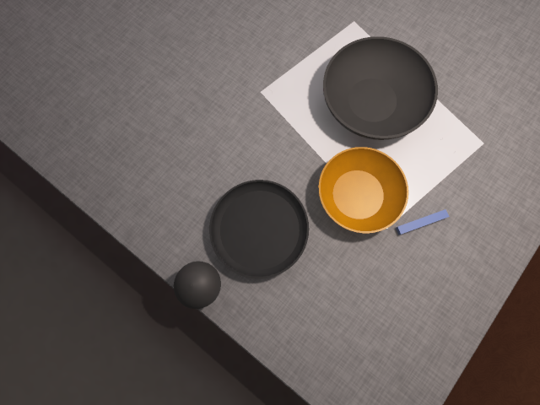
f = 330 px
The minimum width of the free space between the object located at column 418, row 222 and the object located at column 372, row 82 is 13 cm.
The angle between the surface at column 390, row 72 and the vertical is 61 deg.
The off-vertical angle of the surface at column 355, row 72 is 62 deg.
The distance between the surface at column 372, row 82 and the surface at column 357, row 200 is 22 cm.
